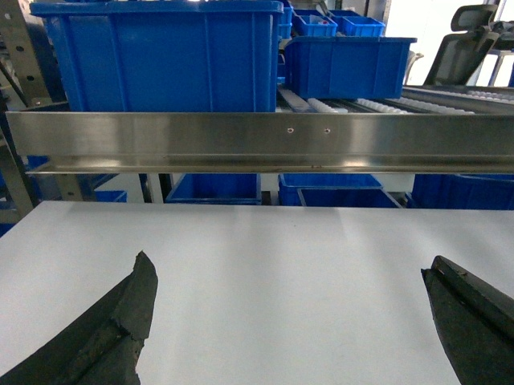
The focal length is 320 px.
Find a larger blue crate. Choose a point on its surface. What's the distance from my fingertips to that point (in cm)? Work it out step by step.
Where the fingertips would meet: pixel (292, 272), depth ≈ 10.0 cm
Larger blue crate: pixel (161, 56), depth ≈ 47.2 cm
Ahead = object depth − fingertip depth = 47.2 − 10.0 = 37.2 cm
Right of the fingertips ≈ -16.0 cm
Down from the fingertips ≈ -23.5 cm
Distance = √(ahead² + right² + down²) = √(37.2² + (-16.0)² + (-23.5)²) = 46.8 cm
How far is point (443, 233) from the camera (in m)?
0.55
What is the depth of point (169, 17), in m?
0.45
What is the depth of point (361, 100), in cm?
96.5
